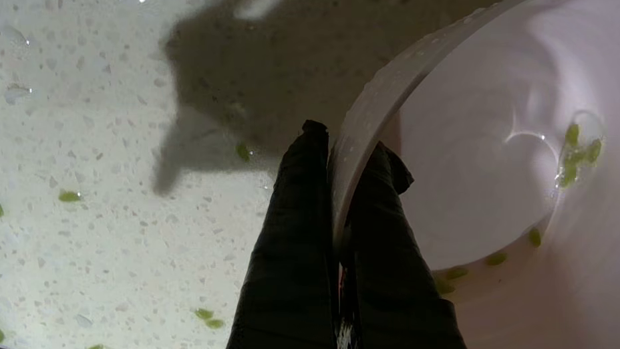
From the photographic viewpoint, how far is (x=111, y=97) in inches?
6.35

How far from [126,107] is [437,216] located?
0.14 m

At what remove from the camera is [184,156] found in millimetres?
176

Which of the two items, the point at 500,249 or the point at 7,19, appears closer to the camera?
the point at 7,19

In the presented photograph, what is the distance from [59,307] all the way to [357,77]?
0.17 metres

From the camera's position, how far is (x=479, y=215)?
0.19 meters

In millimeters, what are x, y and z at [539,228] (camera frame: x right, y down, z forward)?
(102, 24, 197)

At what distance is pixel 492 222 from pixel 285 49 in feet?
0.38

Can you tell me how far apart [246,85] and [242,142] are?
2.3cm

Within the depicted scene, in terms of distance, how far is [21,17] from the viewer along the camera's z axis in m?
0.14

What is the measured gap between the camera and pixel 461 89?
0.17 m

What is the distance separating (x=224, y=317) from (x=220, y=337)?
0.039ft

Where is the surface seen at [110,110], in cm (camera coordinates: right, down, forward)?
(-7.6, -2.4, 16.3)

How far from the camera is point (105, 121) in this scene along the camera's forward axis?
165mm

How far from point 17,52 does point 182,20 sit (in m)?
0.06

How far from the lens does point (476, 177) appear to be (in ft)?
0.61

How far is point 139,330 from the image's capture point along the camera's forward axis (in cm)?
21.1

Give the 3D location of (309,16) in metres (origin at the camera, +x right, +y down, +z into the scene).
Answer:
(0.000, -0.057, 0.158)

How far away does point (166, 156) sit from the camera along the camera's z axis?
0.574ft
